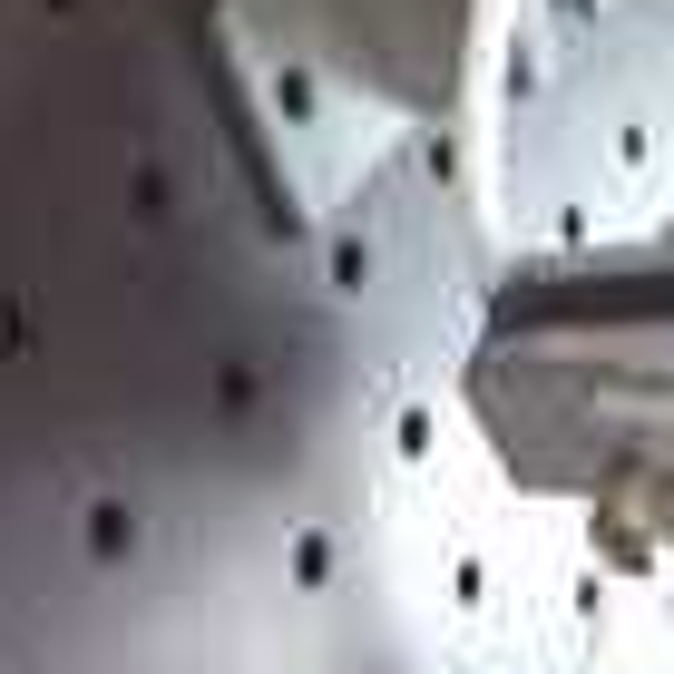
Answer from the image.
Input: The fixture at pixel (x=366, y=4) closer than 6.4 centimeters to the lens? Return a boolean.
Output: False
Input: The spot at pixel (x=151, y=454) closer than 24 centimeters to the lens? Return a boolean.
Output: True
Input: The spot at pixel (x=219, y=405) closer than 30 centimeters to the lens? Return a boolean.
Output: True
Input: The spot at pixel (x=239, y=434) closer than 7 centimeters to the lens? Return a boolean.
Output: False
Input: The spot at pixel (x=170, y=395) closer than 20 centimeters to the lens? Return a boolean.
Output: True
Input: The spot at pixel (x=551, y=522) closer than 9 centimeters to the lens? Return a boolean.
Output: False
